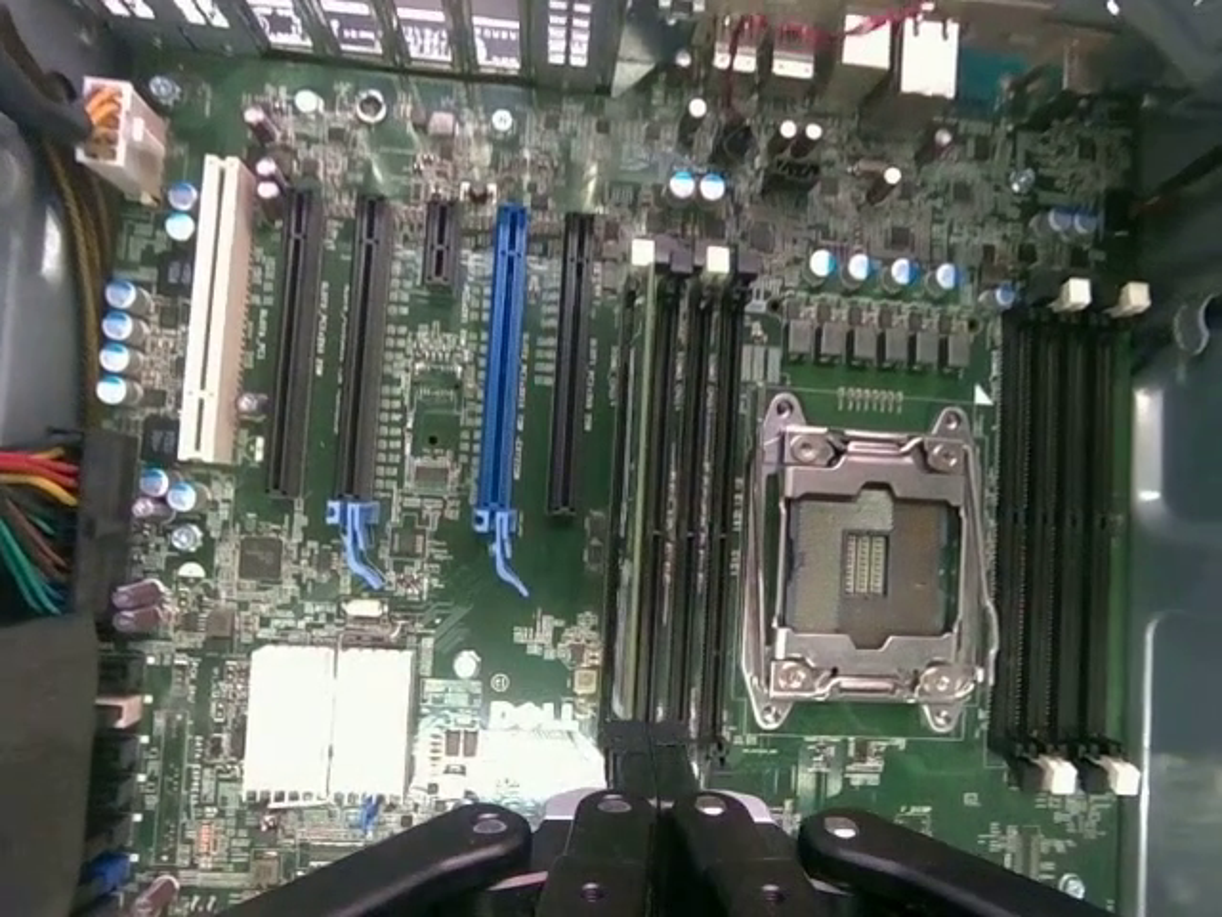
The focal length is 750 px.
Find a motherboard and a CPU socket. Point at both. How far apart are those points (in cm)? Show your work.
Motherboard: pixel (684, 400), depth ≈ 23.1 cm
CPU socket: pixel (867, 606), depth ≈ 23.3 cm
Offset in the image plane ≈ 8.6 cm
Depth offset = 23.3 - 23.1 = 0.2 cm
Distance = √(offset in the image plane² + depth offset²) = √(8.6² + 0.2²) = 8.6 cm
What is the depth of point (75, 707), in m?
0.183
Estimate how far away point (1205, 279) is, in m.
0.224
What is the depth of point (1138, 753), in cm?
23.6
